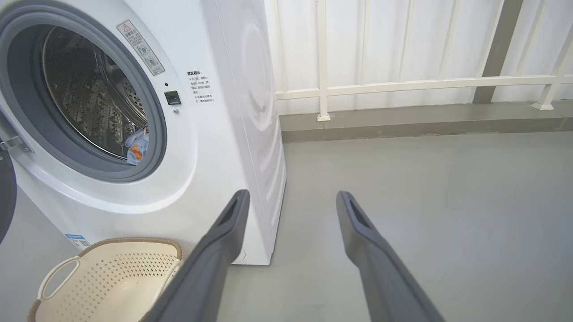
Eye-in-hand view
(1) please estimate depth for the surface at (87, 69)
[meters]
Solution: 0.557 meters
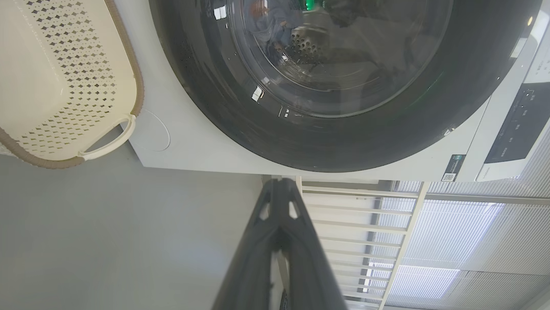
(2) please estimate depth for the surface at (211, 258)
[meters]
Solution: 0.987 meters
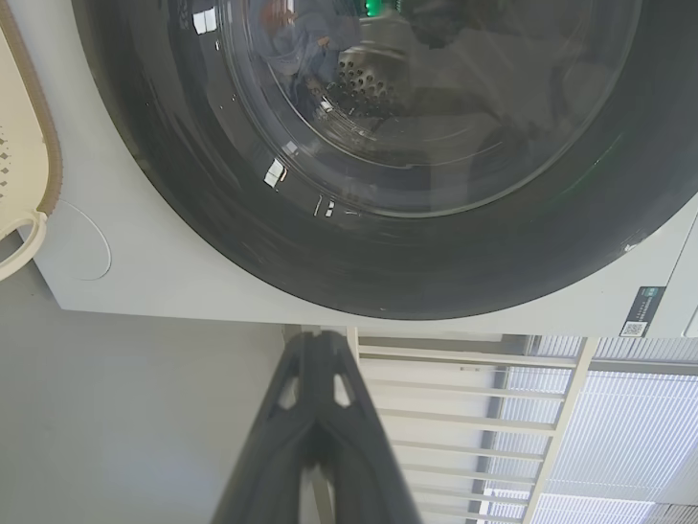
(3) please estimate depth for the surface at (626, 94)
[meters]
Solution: 0.330 meters
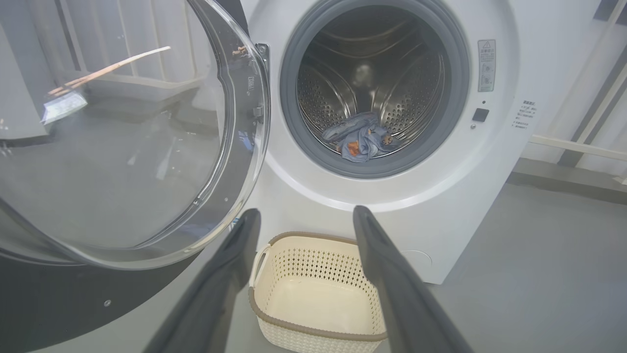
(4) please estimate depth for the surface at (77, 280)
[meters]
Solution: 0.203 meters
